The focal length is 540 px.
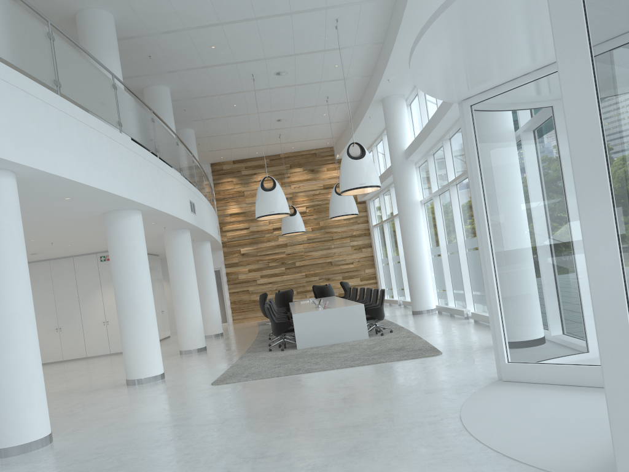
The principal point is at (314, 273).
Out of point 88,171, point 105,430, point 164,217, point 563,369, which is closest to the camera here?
point 563,369

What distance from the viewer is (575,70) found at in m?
3.00

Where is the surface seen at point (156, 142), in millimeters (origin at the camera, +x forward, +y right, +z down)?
(10871, -3157, -2610)

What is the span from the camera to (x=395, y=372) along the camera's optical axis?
7403 mm

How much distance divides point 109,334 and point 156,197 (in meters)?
7.52

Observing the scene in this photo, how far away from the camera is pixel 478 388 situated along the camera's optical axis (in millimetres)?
5855

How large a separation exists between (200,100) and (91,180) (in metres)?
8.26

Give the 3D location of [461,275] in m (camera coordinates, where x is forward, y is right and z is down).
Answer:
(12.88, 3.48, 0.04)

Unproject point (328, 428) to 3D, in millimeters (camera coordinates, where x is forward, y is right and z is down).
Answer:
(5148, 131, 1457)

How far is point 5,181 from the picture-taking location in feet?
19.7

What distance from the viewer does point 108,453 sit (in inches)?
210

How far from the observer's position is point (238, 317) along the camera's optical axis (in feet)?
73.6

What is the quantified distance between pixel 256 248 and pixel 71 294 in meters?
8.07

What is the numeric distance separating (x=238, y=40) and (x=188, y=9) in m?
1.69

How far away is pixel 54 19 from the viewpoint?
9823mm

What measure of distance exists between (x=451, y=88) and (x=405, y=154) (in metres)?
9.81

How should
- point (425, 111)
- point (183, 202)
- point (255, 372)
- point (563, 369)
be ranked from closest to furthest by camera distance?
point (563, 369) < point (255, 372) < point (183, 202) < point (425, 111)

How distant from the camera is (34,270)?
1619 cm

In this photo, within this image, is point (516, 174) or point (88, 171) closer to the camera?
point (516, 174)

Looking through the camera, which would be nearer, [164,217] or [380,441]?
[380,441]

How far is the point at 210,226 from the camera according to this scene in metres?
16.3

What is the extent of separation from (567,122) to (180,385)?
290 inches

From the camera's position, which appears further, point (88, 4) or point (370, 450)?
point (88, 4)
